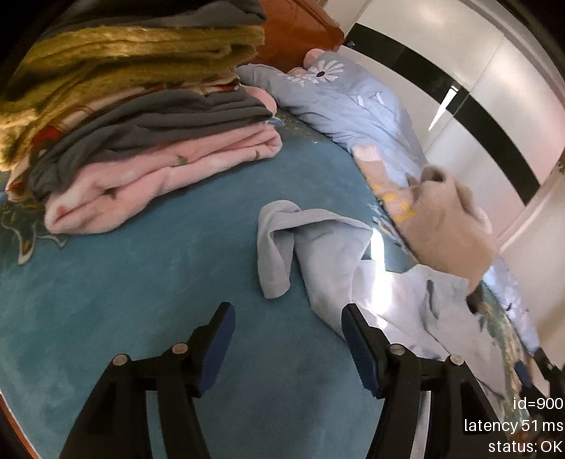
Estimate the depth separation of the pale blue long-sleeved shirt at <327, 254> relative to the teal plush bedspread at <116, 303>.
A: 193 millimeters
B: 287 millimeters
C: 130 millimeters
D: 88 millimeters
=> D
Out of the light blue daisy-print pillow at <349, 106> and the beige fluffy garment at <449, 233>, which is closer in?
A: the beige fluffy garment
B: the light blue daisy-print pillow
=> A
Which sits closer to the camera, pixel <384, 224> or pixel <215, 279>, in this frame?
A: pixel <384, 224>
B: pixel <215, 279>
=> B
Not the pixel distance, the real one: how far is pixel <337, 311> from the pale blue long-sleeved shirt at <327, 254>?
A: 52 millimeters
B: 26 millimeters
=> A
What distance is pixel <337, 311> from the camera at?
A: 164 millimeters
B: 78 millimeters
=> A
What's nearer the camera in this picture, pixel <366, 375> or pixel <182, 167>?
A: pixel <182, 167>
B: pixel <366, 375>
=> B
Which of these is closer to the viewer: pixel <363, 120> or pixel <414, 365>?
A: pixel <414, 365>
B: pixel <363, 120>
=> A
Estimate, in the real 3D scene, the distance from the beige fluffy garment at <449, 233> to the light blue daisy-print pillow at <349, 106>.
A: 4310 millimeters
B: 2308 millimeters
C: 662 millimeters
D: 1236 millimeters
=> C
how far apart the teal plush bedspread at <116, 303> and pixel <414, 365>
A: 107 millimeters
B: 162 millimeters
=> B
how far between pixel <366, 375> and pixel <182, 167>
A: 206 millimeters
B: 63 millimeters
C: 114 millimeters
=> A
